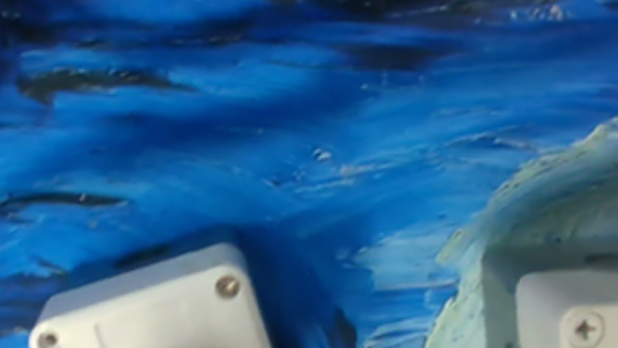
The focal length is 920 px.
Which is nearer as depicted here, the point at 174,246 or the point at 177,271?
the point at 177,271

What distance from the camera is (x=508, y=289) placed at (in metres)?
0.331

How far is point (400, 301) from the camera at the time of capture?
361 millimetres

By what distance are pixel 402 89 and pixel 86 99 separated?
11.7 centimetres

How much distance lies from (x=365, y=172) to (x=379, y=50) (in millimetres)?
46

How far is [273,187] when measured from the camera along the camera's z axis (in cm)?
34.9

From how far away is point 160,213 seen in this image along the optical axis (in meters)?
0.347

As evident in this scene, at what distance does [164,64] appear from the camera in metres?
0.336

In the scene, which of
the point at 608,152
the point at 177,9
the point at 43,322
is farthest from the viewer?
the point at 608,152

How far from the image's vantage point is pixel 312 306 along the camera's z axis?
1.174 ft

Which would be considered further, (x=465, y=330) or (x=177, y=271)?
(x=465, y=330)

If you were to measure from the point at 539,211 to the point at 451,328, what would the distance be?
0.181ft

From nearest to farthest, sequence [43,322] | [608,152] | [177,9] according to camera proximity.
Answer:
[43,322] < [177,9] < [608,152]

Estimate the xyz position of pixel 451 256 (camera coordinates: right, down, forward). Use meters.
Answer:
(0.053, 0.031, 0.360)

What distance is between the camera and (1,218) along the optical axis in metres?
0.339

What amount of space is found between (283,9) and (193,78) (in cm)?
4.2

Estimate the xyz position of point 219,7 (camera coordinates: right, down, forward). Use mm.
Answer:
(-32, -61, 336)

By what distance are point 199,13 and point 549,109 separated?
134 mm

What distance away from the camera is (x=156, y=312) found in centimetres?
28.4

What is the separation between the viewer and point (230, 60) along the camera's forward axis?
0.338 m

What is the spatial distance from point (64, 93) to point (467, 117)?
150 millimetres

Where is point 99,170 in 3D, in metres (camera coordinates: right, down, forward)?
(-0.078, -0.001, 0.340)
